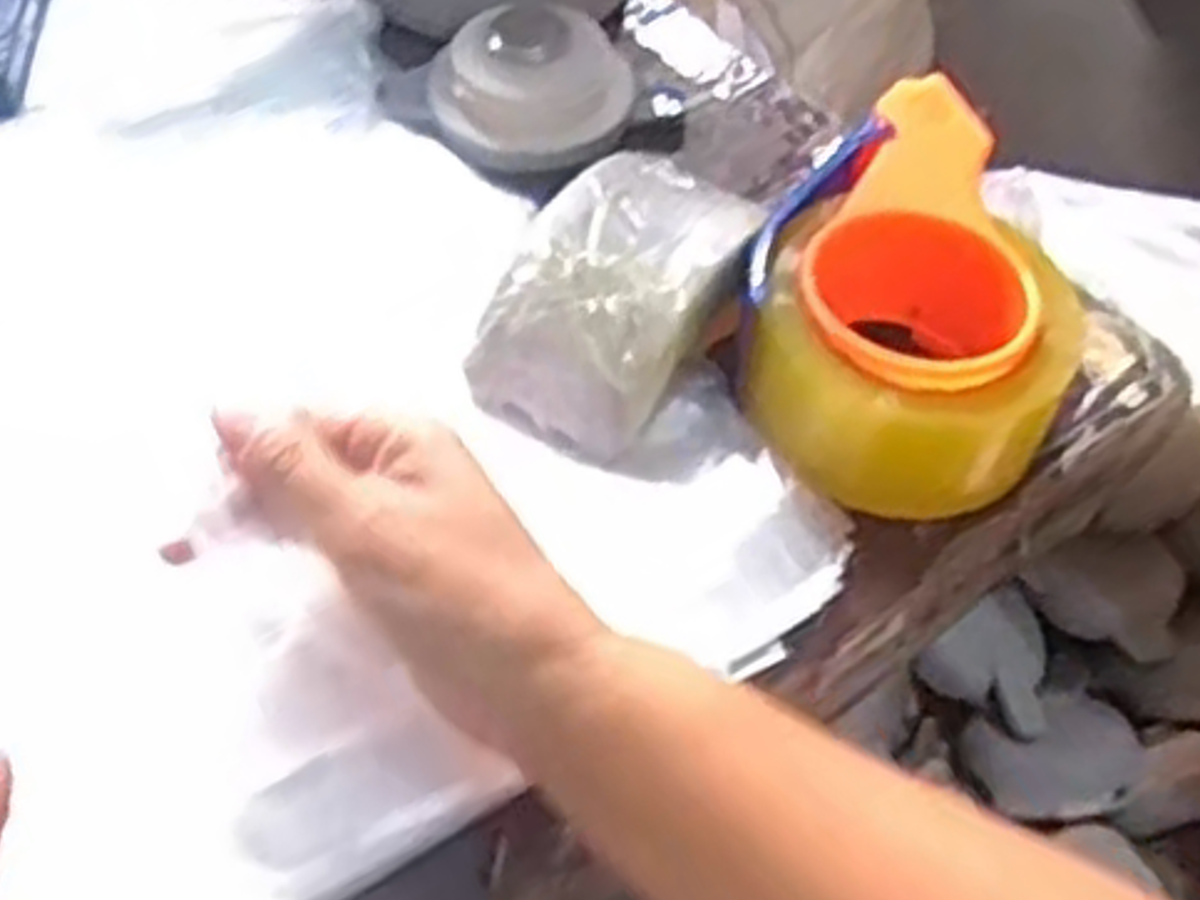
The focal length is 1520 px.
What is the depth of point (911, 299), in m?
0.516
